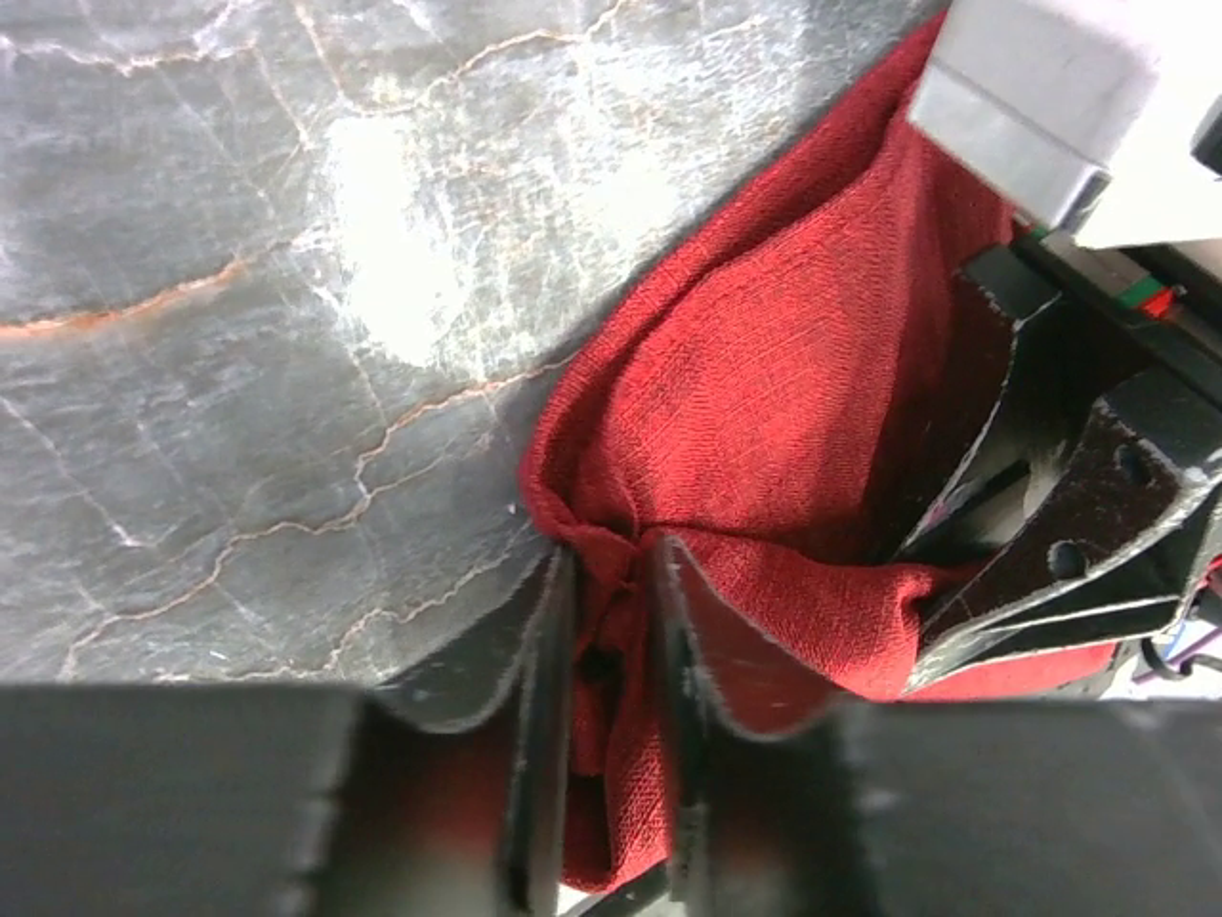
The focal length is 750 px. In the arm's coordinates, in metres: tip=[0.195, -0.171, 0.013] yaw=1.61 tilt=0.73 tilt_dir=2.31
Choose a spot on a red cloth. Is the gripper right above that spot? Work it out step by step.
Red cloth: pixel (718, 419)
Where the gripper would land: (613, 554)
Offset right in the image ~ 0.029 m
Offset up in the image ~ 0.021 m
Image right, in the arm's axes = (cos(yaw), sin(yaw)) = (cos(1.61), sin(1.61)) = (-0.039, 0.999)
Image up, in the arm's axes = (-sin(yaw), cos(yaw)) = (-0.999, -0.039)
Move = offset right * image right + offset up * image up = 0.029 * (-0.039, 0.999) + 0.021 * (-0.999, -0.039) = (-0.022, 0.028) m
Target = tip + move = (0.195, -0.171) + (-0.022, 0.028) = (0.173, -0.143) m
Length of the move = sqrt((-0.022)**2 + 0.028**2) = 0.036 m
Lined up (within 0.02 m)? 0.036 >= 0.02, so no
